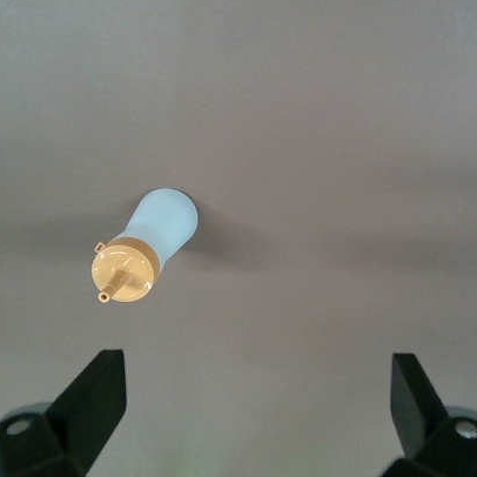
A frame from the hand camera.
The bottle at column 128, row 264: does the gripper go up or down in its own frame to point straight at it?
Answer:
down
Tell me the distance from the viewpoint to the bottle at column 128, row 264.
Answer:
~38.0 cm
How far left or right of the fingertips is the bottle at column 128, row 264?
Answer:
left 12.4 cm
